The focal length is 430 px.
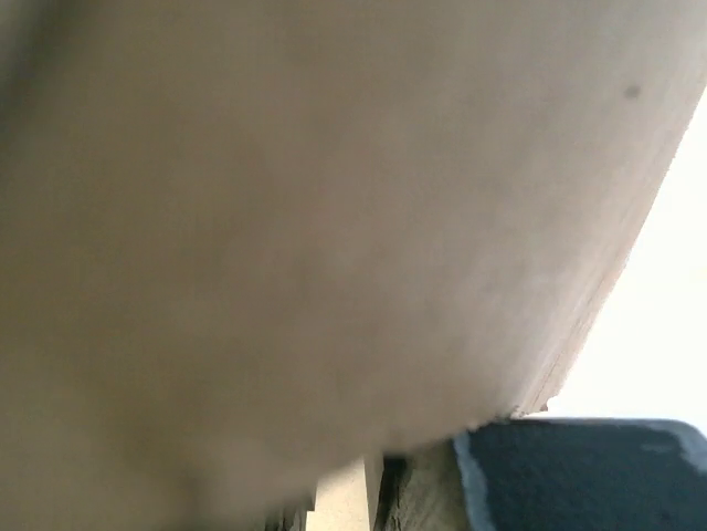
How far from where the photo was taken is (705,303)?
144 millimetres

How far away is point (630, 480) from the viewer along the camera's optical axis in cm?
3.1

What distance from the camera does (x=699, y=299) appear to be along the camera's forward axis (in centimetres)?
14.5

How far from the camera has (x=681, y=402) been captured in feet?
0.473

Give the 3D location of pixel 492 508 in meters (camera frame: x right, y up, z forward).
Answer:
(0.010, -0.018, 0.032)

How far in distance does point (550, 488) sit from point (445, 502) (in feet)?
0.057

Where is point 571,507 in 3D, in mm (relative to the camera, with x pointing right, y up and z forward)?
(15, -17, 30)

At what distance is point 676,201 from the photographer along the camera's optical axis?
151 millimetres

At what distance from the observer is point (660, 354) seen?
14.8cm

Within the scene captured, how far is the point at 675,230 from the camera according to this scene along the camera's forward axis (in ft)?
0.492

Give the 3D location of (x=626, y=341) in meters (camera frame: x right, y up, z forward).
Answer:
(0.098, -0.026, 0.153)

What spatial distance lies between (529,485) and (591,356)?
149 mm

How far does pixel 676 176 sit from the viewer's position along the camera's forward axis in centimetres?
15.2

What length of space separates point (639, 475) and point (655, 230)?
0.500 feet

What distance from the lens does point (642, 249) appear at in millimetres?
154
